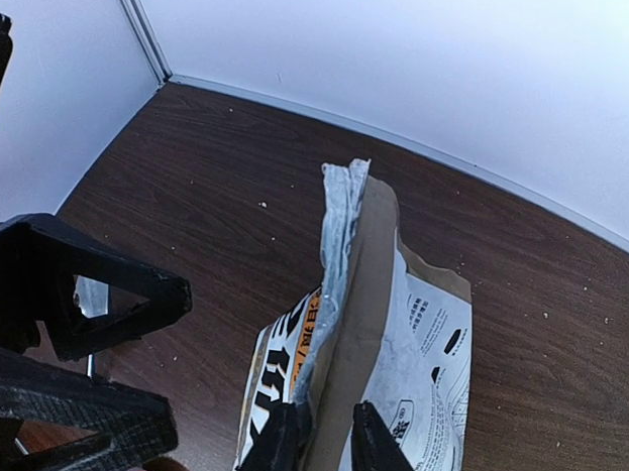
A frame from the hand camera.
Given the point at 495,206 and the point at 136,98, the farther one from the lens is the point at 136,98.
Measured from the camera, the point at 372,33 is 39 centimeters away.
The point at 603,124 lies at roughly 31 centimeters from the camera.
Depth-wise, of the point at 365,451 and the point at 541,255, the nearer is the point at 365,451.
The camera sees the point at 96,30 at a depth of 48 centimeters.
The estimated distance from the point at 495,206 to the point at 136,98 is 73 centimeters.
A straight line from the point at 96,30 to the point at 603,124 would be 83 centimeters long.
